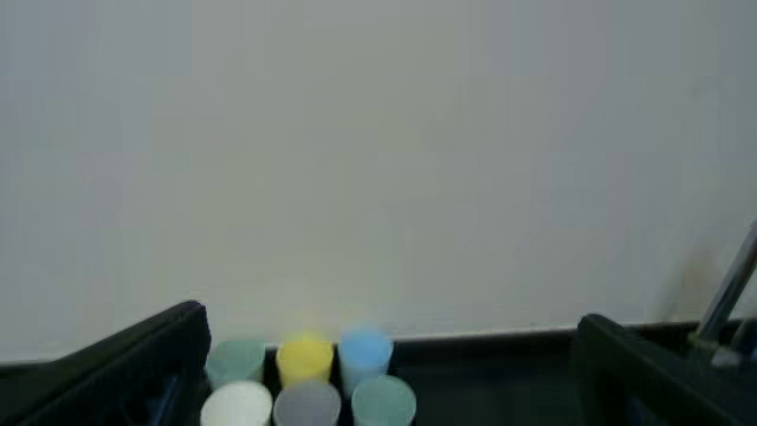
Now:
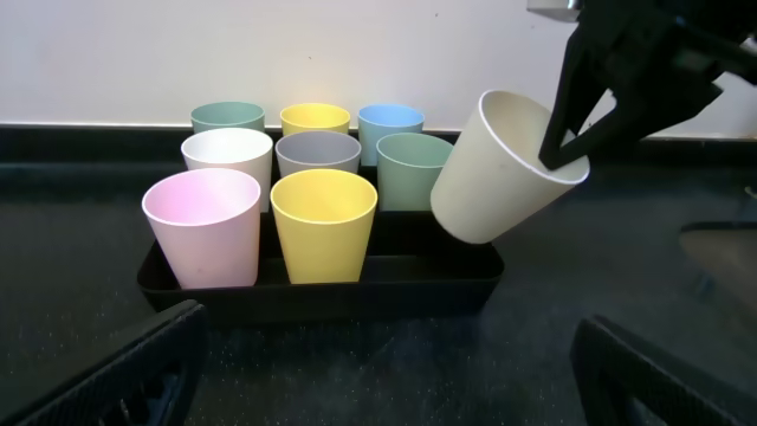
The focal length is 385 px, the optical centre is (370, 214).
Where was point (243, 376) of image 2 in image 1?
out of view
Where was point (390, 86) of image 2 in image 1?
[366, 315]
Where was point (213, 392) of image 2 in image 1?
out of view
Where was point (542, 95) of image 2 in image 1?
[492, 311]
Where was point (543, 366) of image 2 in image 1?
out of view
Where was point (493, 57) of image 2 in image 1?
[449, 291]
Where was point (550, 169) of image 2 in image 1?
out of view
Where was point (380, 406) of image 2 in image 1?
out of view
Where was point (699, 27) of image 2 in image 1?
out of view
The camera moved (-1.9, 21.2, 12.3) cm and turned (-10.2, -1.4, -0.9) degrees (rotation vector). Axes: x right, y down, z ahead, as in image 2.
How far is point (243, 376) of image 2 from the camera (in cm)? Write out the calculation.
Same point in image 1: out of view, so can't triangulate
Depth ≈ 25.4 cm
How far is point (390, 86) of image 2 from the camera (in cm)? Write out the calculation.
Same point in image 1: (366, 315)
Lens distortion: small
Without the rotation = (366, 315) rotated by (10.2, 1.4, 0.9) degrees = (374, 244)
Shift in y = 244 - 86 = 158 px
Pixels from centre = 244 - 214 = 30 px
Depth = (focal length × move down - pixels from centre × move ahead) / shift = (385 × 21.2 - 30 × 12.3) / 158 = (8162 - 369) / 158 = 7793 / 158 = 49.3 cm
